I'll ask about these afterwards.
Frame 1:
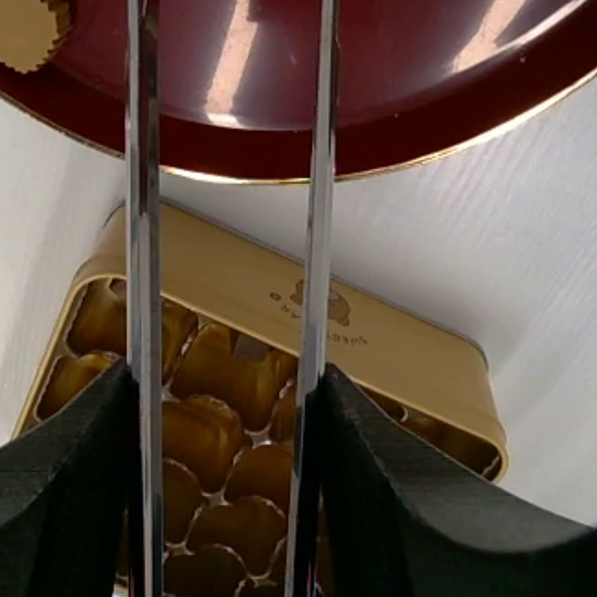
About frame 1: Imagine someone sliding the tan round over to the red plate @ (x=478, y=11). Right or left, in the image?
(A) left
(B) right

B

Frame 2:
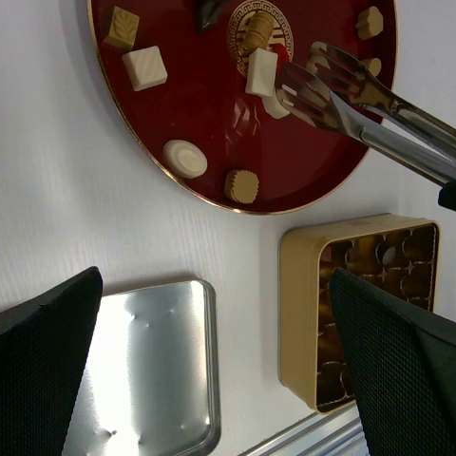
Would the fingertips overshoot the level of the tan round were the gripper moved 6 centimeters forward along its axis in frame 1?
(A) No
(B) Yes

A

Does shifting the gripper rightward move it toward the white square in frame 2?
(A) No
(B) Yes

A

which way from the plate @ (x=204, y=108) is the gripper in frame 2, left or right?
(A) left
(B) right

B

